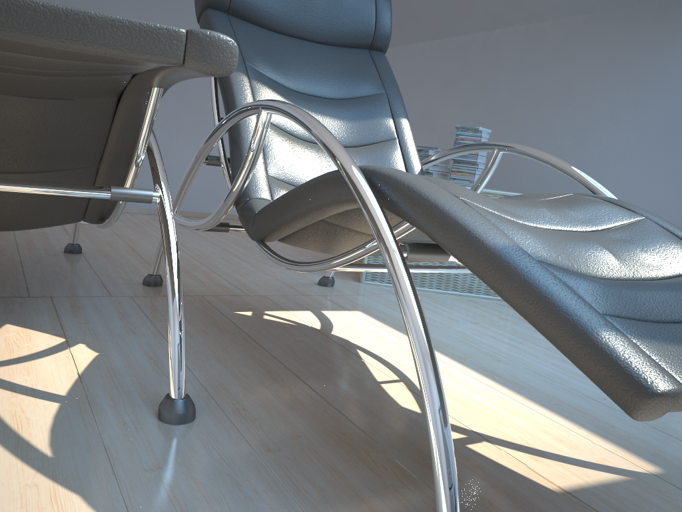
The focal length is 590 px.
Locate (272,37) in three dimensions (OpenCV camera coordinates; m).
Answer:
(-0.23, -0.74, 2.00)

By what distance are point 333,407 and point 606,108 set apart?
2.50 metres

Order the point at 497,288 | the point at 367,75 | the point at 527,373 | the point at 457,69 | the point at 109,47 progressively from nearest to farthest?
the point at 109,47
the point at 497,288
the point at 527,373
the point at 367,75
the point at 457,69

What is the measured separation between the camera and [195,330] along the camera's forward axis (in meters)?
1.77

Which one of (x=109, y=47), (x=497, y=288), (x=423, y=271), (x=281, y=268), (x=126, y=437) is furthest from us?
(x=281, y=268)

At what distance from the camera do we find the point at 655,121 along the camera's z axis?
2.86 meters

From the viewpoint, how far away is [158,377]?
1386 mm

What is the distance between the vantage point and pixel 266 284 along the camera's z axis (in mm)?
2512

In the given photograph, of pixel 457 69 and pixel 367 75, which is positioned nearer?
pixel 367 75

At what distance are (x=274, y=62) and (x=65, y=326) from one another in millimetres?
1034

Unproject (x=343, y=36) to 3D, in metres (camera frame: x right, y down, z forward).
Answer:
(0.01, -0.80, 2.15)

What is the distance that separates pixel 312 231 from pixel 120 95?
0.54m

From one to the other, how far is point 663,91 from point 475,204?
2.36 meters

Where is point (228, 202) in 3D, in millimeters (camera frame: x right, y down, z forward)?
(-297, -141, 1553)

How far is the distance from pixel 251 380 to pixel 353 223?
0.46m

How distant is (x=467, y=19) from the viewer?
3.84 metres

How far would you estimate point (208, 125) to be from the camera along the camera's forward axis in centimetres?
438

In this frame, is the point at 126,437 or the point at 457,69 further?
the point at 457,69

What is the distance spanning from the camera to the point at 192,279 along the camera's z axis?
7.94 feet

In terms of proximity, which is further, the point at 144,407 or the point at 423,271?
the point at 423,271

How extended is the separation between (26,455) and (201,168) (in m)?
3.61

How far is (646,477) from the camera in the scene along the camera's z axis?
1201mm

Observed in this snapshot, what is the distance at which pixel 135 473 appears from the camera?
0.98 metres
